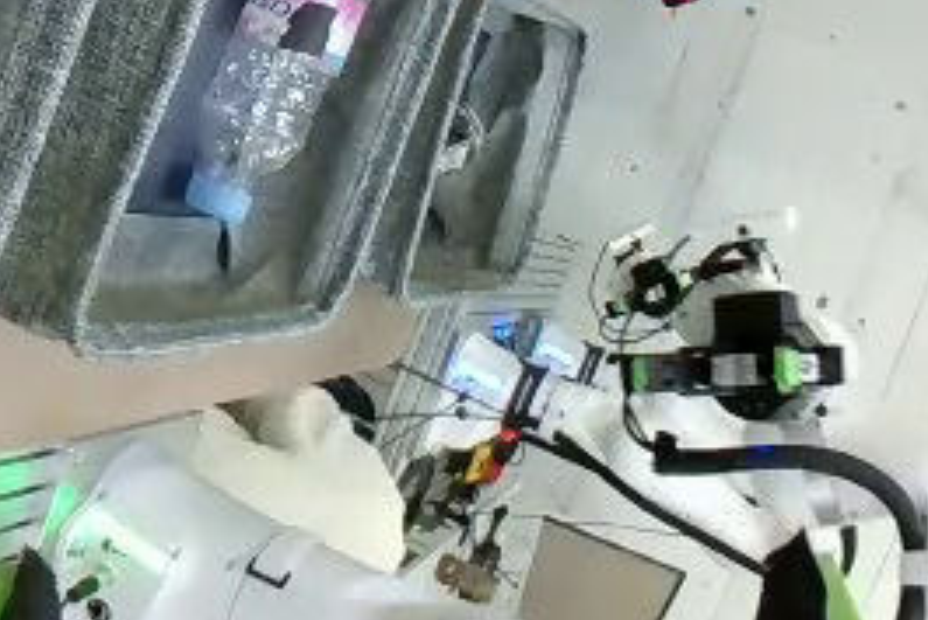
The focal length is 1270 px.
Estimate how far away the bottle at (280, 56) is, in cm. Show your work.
True size ≈ 5.2 cm
Edges: (235, 36), (331, 79)
Size in the image = √((331 − 235)² + (79 − 36)²) = 105 px
Depth = focal length × true size / size in the image = 1270 × 5.2 / 105 = 62.9 cm
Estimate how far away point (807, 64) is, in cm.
352.6
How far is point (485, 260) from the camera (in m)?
1.01
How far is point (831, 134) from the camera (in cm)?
349.9
